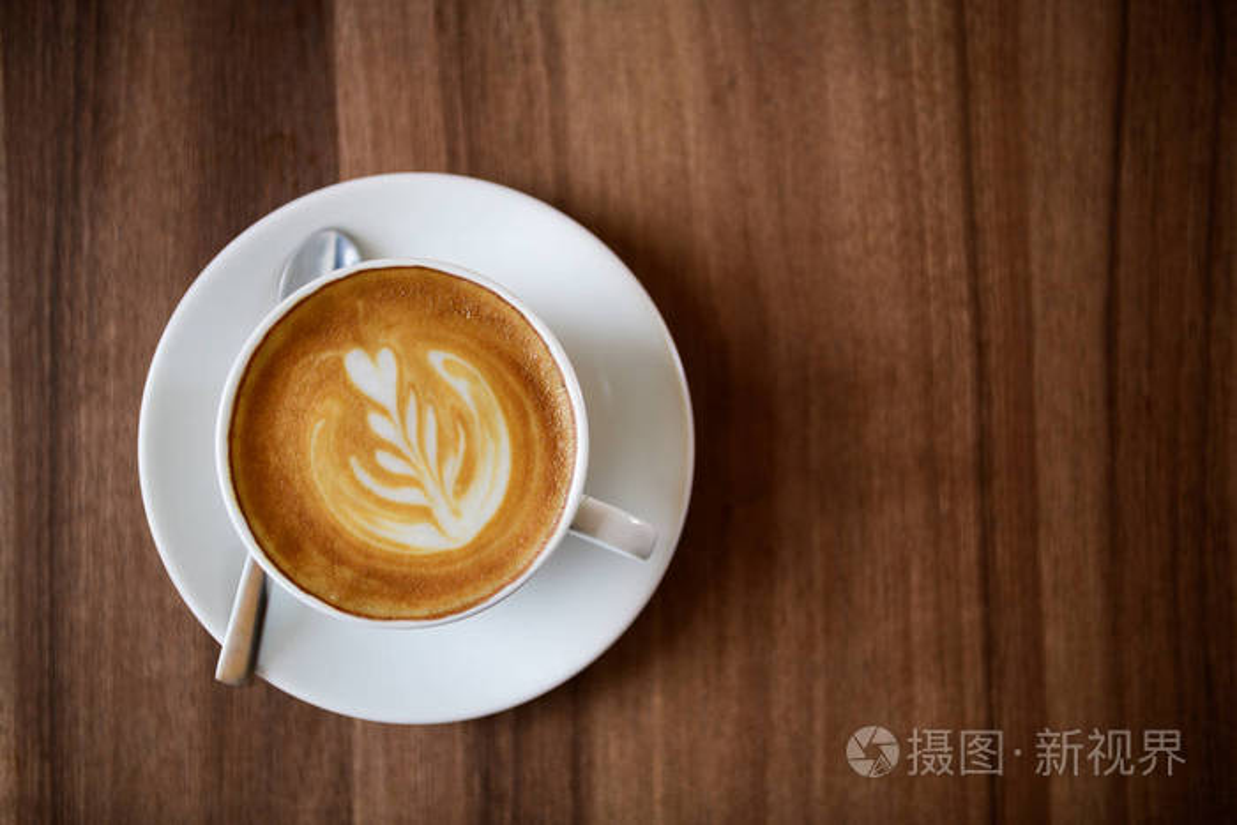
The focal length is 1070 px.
3D distance between the white saucer @ (615, 454) and the coffee crema @ (402, 444) - 5.9 centimeters
3D distance between the spot at (1045, 642) and the metal spoon @ (251, 576) - 24.1 centimeters
3D distance between the white coffee cup @ (569, 520) and the spot at (204, 66) - 18.7 centimeters
3D distance between the spot at (1133, 417) and the spot at (294, 643) - 26.6 centimeters
